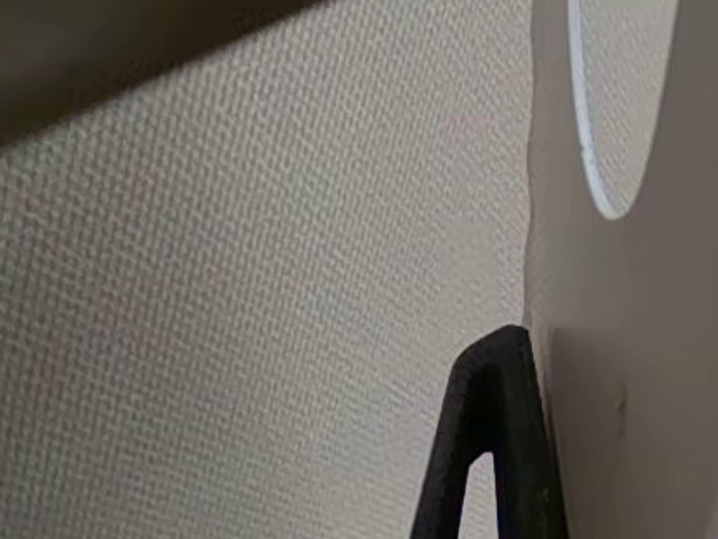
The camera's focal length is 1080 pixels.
What's the distance to point 316,521 from the camera position?
a) 28 centimetres b) 42 centimetres c) 19 centimetres d) 13 centimetres
a
How far back from the lens is point 120,416?
a) 23 centimetres b) 11 centimetres
a
Going by depth from the camera, is point 14,440 the nearer one relative to point 474,20?
a) Yes b) No
a
